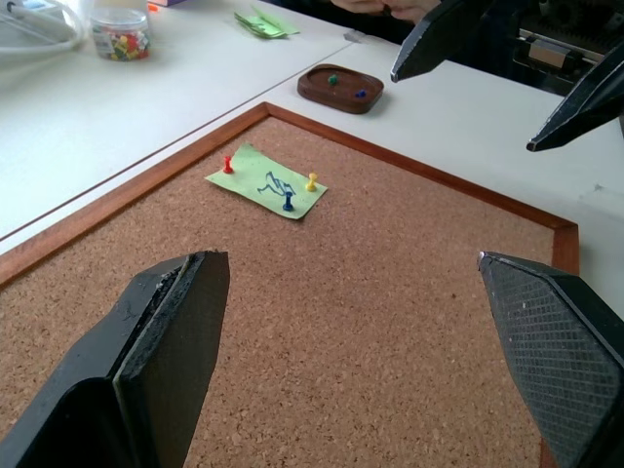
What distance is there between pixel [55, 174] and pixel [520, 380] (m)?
About 0.285m.
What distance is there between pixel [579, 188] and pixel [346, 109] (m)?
About 0.241m.
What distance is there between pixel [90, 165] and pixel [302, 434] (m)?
About 0.228m.
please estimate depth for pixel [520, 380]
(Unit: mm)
About 83mm.
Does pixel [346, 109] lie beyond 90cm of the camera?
No.
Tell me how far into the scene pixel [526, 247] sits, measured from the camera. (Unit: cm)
About 28.2cm.
